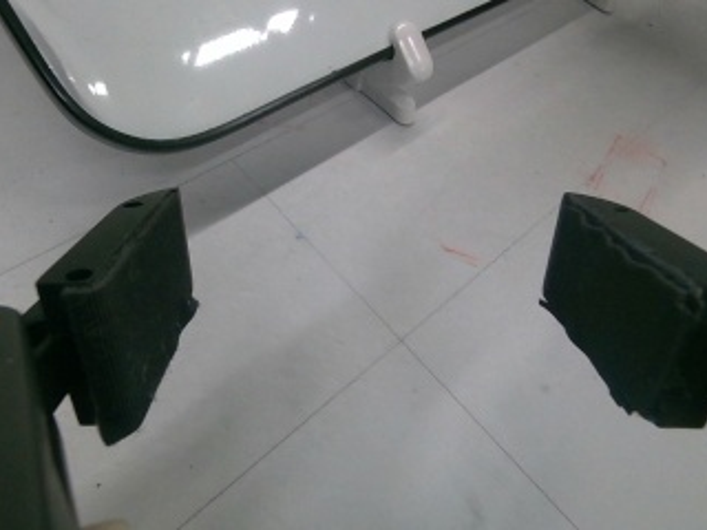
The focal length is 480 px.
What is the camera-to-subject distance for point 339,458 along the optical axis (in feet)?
0.433

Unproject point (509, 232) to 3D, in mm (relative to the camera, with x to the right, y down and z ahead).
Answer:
(59, -12, 185)

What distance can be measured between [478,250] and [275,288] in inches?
2.98

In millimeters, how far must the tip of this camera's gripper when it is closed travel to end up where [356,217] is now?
70

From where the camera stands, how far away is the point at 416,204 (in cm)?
18.4

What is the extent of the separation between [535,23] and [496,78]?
62 mm

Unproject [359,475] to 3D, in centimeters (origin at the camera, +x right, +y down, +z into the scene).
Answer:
(0.1, 5.8, 13.0)

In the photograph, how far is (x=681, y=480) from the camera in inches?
5.71

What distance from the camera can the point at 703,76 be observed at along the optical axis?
265 millimetres

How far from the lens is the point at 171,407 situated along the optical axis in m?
0.132

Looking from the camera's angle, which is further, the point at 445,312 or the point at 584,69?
the point at 584,69

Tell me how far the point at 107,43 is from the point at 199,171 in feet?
0.182

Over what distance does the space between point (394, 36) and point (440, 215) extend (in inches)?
2.70

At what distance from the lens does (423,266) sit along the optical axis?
170mm

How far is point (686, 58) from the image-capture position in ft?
0.893

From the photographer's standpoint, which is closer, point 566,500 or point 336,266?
point 566,500

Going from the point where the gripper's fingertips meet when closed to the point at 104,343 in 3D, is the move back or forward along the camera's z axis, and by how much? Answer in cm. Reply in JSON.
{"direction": "back", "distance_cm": 3.5}

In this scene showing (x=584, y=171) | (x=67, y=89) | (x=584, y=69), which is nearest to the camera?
(x=67, y=89)

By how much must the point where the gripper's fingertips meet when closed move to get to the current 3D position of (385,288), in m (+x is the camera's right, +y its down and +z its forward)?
(0.009, 0.012, 0.055)

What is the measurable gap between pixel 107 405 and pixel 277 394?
0.067 m

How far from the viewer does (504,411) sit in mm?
147

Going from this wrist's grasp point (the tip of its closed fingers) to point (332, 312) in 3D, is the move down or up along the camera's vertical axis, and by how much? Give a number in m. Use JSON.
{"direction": "down", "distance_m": 0.020}

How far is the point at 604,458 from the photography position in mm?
145

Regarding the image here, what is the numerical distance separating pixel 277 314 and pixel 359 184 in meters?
0.063

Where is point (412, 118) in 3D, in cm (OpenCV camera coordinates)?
(2.5, -6.3, 20.5)

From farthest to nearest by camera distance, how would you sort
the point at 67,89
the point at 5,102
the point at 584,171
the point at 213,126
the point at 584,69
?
1. the point at 584,69
2. the point at 584,171
3. the point at 5,102
4. the point at 213,126
5. the point at 67,89

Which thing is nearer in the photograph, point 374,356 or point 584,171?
point 374,356
